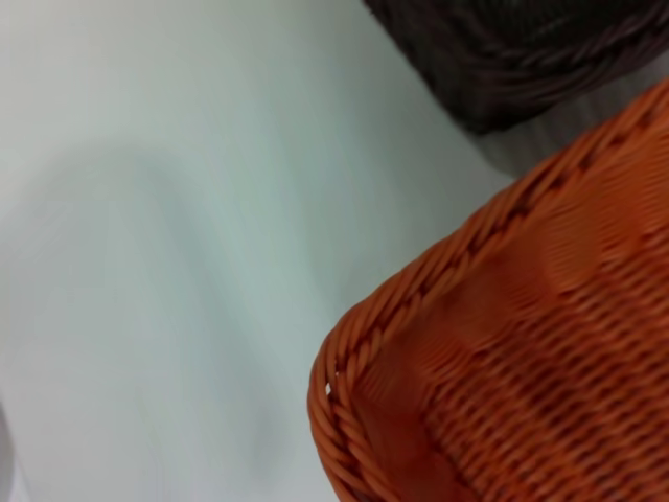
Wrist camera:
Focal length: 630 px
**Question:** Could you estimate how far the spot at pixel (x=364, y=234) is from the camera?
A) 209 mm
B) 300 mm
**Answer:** B

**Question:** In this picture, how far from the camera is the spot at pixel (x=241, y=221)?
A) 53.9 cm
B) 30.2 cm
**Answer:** B

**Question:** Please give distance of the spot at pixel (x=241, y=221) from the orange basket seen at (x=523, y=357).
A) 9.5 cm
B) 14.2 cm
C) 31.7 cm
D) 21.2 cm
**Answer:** B

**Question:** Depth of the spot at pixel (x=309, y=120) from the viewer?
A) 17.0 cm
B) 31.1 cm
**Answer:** B

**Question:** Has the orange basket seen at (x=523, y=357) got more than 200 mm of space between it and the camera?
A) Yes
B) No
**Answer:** A

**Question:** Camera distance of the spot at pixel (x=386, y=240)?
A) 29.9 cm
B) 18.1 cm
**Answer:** A

